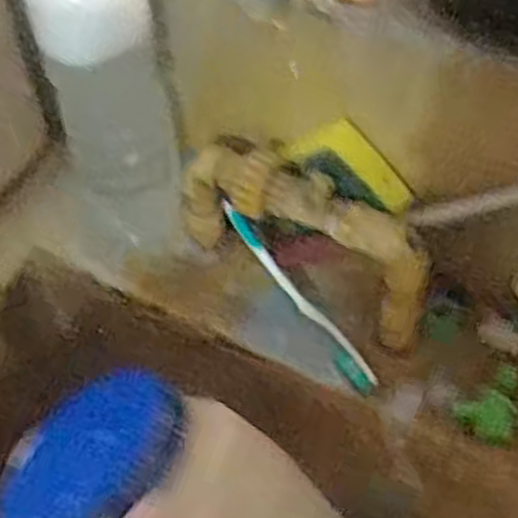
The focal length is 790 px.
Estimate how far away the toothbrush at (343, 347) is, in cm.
58.8
